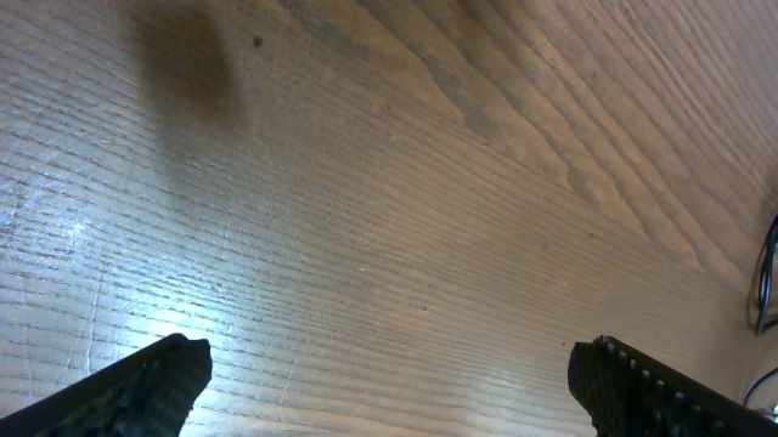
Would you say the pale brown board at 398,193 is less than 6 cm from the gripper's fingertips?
no
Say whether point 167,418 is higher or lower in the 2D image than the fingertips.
lower
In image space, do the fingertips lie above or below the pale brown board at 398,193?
below
